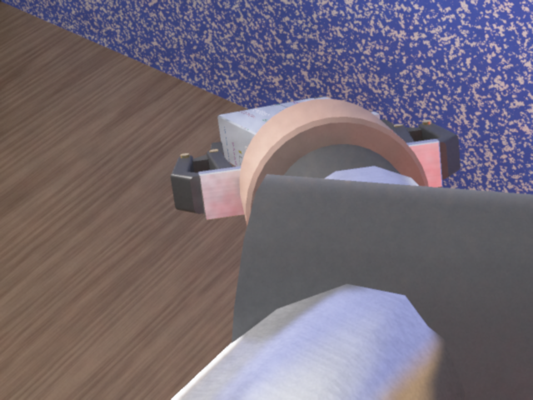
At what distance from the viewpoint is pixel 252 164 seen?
0.40 meters

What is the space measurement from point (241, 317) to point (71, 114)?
562 millimetres

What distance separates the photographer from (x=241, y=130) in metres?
0.52

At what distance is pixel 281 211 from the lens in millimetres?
251

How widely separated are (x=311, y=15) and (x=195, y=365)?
256 mm

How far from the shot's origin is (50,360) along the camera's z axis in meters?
0.58

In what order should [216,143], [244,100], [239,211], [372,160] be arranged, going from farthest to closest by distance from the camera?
[244,100] > [216,143] > [239,211] > [372,160]

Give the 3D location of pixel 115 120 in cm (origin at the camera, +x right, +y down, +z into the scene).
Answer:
(-12.2, -6.4, 76.1)

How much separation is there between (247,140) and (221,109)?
10.22 inches

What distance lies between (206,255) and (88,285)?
0.08 metres

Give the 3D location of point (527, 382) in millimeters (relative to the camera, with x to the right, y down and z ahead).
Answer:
(63, 44, 228)

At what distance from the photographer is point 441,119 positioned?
63.9 centimetres

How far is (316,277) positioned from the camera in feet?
0.78

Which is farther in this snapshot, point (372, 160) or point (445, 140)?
point (445, 140)

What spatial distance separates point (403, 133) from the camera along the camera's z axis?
467 mm

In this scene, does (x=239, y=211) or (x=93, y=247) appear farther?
(x=93, y=247)

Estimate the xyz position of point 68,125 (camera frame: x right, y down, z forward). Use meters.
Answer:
(-0.160, -0.060, 0.759)

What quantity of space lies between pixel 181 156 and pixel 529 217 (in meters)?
0.26

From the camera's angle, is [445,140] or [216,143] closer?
[445,140]

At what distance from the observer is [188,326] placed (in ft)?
1.97

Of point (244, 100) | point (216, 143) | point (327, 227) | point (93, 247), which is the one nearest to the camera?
point (327, 227)

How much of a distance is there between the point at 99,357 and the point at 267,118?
18.6cm

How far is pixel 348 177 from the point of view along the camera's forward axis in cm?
31.9
